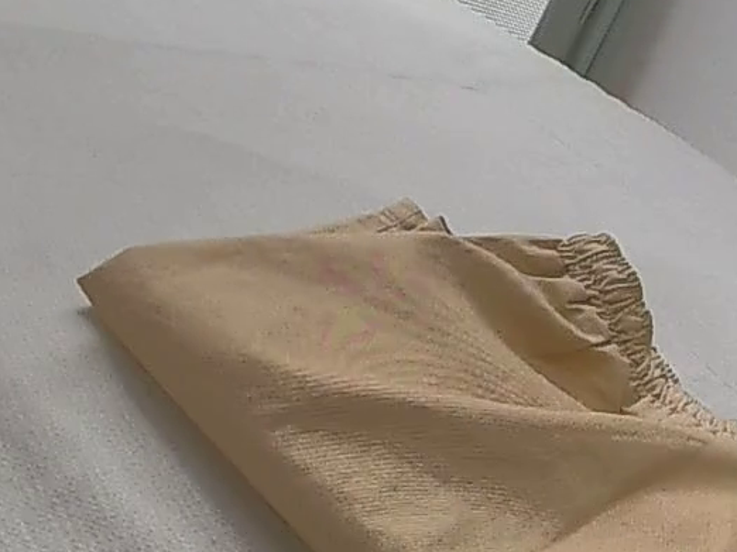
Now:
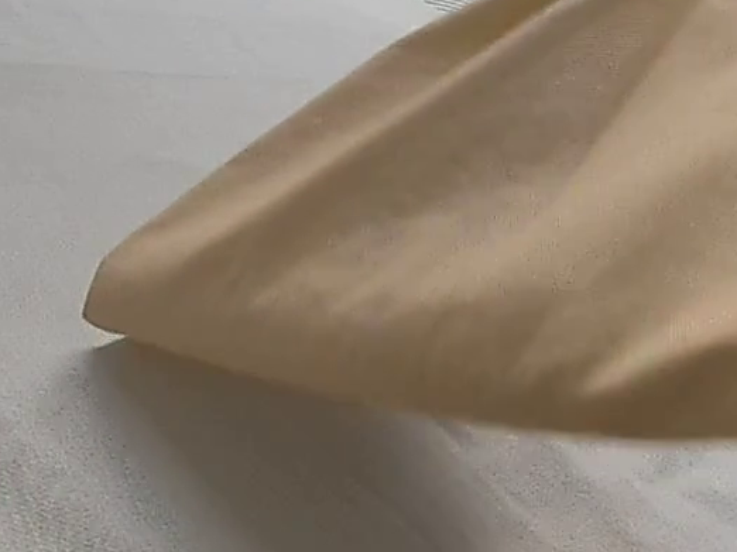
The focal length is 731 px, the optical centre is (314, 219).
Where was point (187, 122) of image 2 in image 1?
[215, 101]
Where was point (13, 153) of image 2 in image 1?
[39, 119]
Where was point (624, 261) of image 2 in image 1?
moved
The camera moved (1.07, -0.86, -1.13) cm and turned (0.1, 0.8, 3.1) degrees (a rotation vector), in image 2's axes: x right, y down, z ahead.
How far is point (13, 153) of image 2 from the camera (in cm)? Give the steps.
Same point in image 1: (39, 119)
Lens distortion: too large to triangulate
Estimated depth ~ 38.5 cm
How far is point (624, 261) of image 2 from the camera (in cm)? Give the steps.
Same point in image 1: it moved, so can't triangulate
Estimated depth ~ 15.0 cm
